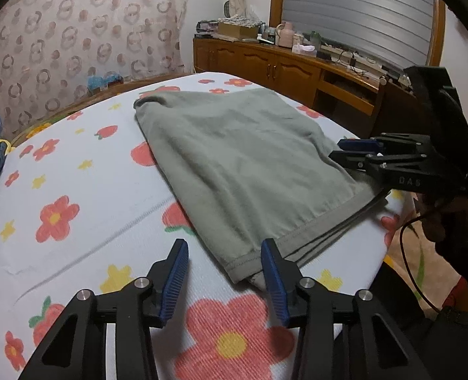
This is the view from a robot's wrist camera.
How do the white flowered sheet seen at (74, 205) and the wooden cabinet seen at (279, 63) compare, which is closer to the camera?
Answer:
The white flowered sheet is nearer the lens.
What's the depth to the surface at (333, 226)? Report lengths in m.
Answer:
It's roughly 0.141 meters from the lens.
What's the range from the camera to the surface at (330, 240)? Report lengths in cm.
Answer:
Close to 13.9 centimeters.
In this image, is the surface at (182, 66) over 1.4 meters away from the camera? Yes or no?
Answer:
yes
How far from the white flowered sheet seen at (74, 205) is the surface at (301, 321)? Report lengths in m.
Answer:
Straight line: 0.191 meters.
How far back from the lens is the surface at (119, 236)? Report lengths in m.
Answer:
Its depth is about 0.129 meters.
